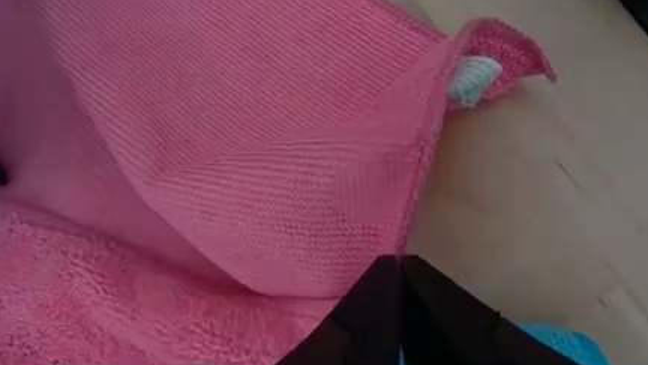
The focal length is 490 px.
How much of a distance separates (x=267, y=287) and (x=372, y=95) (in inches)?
2.94

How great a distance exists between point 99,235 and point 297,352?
140 mm

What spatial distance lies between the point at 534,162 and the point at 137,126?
0.142 m

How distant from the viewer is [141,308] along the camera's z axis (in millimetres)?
169

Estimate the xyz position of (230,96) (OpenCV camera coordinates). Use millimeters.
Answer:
(-34, -31, 182)

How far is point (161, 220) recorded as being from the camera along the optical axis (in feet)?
0.577

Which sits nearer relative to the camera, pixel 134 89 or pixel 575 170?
pixel 575 170

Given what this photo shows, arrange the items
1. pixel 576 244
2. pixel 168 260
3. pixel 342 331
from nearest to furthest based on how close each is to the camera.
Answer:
pixel 342 331 → pixel 576 244 → pixel 168 260

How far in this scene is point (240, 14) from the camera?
0.613ft

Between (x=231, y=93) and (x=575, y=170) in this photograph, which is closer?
(x=575, y=170)

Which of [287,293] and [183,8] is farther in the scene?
[183,8]

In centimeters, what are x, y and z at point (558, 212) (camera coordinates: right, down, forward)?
(7.9, 1.0, 15.7)

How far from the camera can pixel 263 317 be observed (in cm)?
16.3

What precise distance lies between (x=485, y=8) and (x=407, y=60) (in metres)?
0.037

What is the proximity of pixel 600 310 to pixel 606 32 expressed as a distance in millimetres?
96

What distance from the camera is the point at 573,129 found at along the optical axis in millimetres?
161

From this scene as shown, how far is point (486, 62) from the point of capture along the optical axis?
0.152 m

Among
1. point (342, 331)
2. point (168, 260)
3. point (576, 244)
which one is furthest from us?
point (168, 260)

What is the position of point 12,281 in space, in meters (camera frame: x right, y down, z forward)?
(-0.111, 0.036, 0.181)

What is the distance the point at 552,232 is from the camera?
0.513 feet

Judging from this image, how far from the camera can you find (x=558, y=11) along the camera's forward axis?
169 mm

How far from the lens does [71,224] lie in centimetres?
18.3

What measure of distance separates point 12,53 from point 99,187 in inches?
2.63
